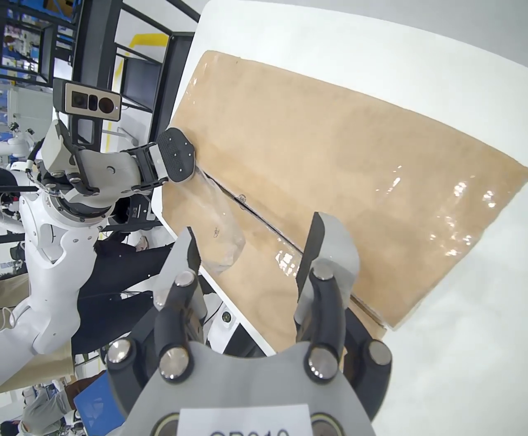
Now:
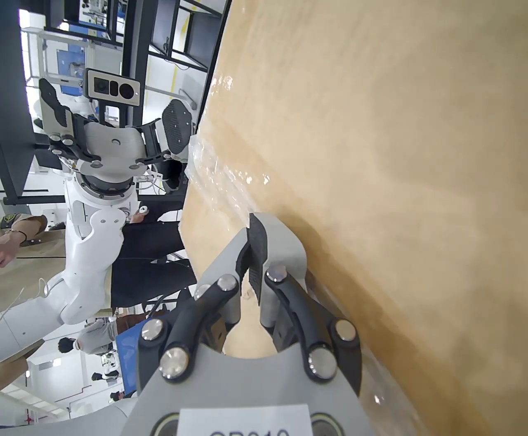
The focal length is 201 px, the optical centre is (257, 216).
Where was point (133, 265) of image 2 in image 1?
[92, 303]
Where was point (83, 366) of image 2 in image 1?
out of view
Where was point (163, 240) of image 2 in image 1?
[122, 272]
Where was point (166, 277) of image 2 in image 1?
[130, 311]
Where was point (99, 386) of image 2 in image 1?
out of view
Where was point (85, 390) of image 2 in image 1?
out of view
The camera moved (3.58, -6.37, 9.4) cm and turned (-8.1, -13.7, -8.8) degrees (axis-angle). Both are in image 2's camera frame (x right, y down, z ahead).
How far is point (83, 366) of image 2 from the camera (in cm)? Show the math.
Same point in image 1: out of view, so can't triangulate
Depth by eye ≈ 369.7 cm
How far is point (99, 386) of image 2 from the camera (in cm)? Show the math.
Same point in image 1: out of view, so can't triangulate
Depth by eye ≈ 373.6 cm
